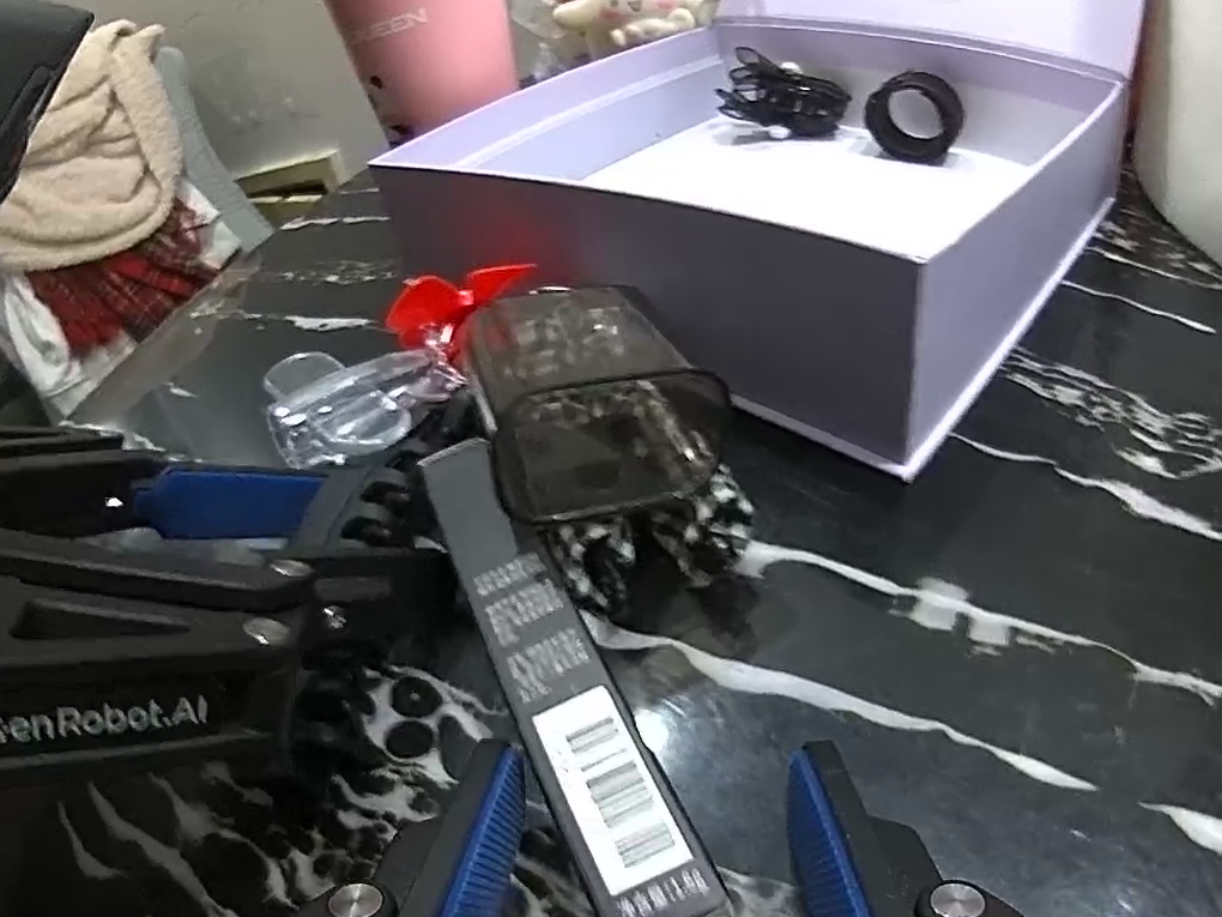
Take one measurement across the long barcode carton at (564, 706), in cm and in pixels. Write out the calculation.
Physical size ≈ 1.7 cm
Edge pixels: (519, 729), (613, 683)
Size in pixels = √((613 − 519)² + (729 − 683)²) = 105 px
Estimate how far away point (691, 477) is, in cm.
14.1
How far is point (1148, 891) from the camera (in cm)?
10.1
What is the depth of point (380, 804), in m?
0.138
